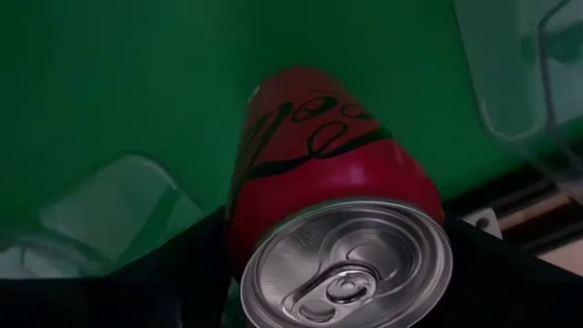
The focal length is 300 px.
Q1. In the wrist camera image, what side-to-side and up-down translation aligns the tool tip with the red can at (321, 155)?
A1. The offset is 0.4 cm to the left and 3.1 cm up.

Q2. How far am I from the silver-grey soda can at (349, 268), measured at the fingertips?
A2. I'd put it at 3.4 cm.

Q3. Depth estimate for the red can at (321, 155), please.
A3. The red can at (321, 155) sits about 7.5 cm away.

